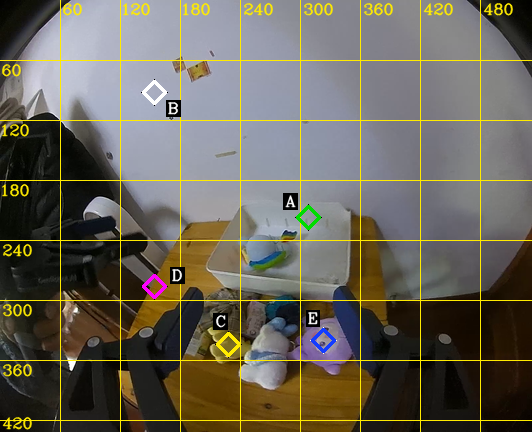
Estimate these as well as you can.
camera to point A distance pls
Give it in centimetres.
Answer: I'd estimate 57 centimeters.
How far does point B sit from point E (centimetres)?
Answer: Best guess: 71 centimeters.
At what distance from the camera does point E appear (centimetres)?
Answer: Roughly 29 centimeters from the viewpoint.
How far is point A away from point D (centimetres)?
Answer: Somewhere around 52 centimeters.
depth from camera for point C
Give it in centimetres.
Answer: Its depth is about 34 centimeters.
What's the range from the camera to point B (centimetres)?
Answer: About 42 centimeters from the camera.
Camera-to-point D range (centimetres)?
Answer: Looks like 56 centimeters.
